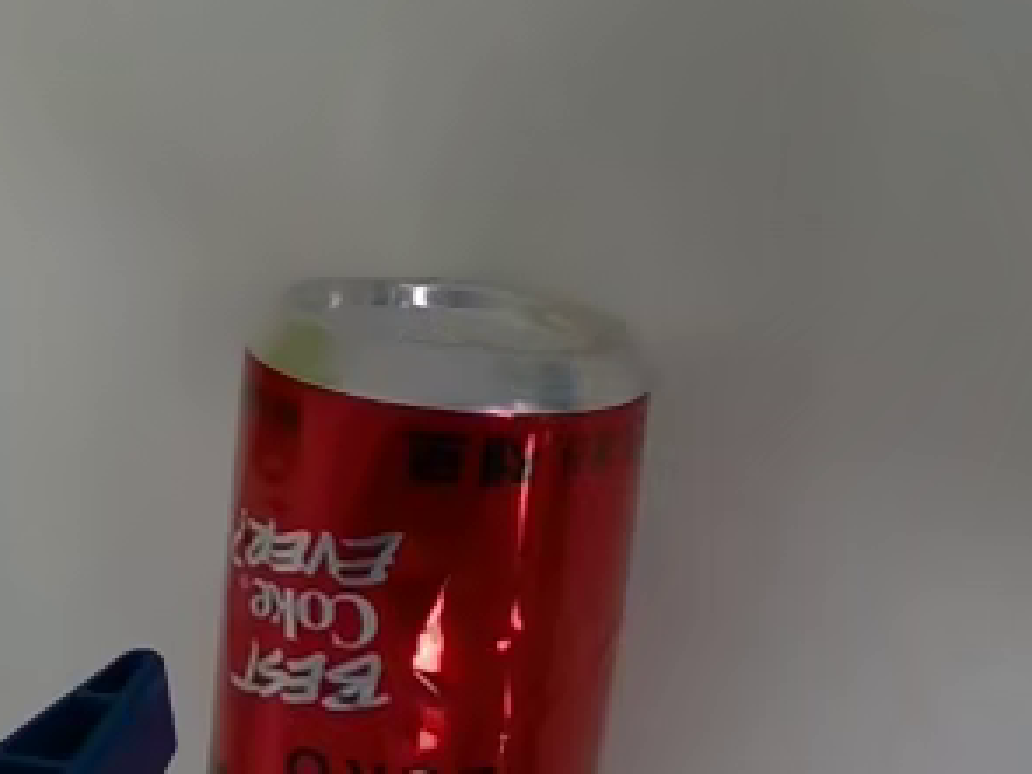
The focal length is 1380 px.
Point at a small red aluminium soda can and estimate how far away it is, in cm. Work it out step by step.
Pixel: (407, 730)
Edge pixels: (217, 699), (600, 736)
Size in the image = √((600 − 217)² + (736 − 699)²) = 385 px
Physical size ≈ 4.9 cm
Depth = focal length × physical size / size in the image = 1380 × 4.9 / 385 = 17.6 cm
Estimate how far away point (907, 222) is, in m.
0.192
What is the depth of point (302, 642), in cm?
16.2
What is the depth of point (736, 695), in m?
0.205
